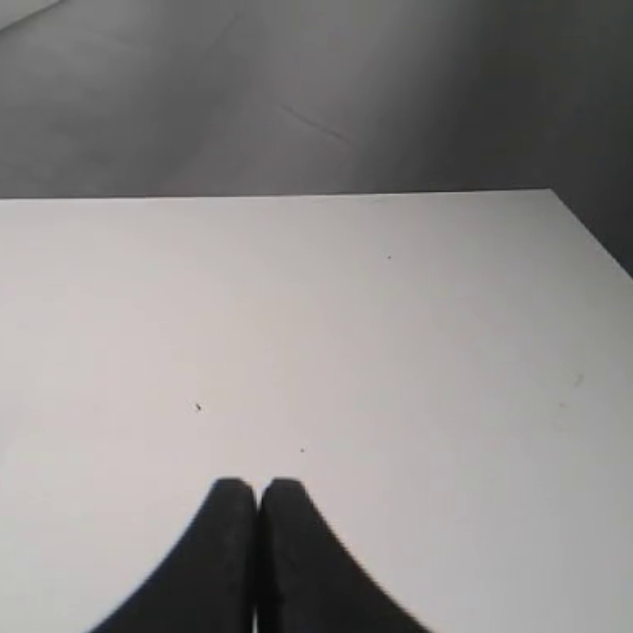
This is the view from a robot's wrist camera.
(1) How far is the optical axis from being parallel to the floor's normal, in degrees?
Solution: 60°.
